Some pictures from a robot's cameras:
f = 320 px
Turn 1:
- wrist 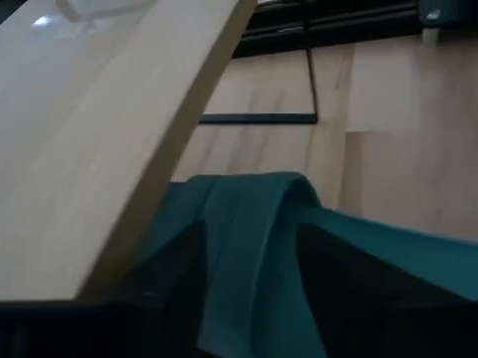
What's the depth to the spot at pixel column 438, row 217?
roughly 19.3 cm
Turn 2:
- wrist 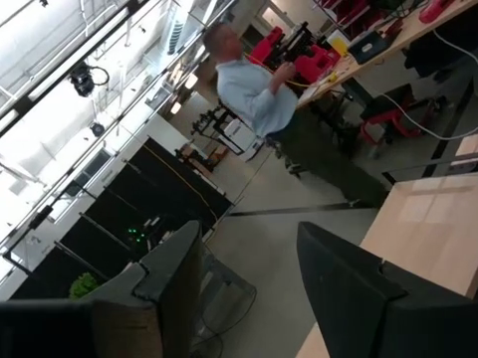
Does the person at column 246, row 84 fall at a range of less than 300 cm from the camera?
yep
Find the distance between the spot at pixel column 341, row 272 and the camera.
roughly 7.7 cm
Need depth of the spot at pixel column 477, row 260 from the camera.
roughly 37.9 cm
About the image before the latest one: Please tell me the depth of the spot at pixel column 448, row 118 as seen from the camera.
roughly 23.2 cm
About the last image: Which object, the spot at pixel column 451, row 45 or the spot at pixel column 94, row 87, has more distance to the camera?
the spot at pixel column 94, row 87
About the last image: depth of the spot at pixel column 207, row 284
roughly 290.6 cm
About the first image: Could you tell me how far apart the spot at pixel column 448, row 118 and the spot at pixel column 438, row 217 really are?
roughly 8.2 cm
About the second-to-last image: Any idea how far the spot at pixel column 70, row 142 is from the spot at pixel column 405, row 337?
roughly 9.4 cm
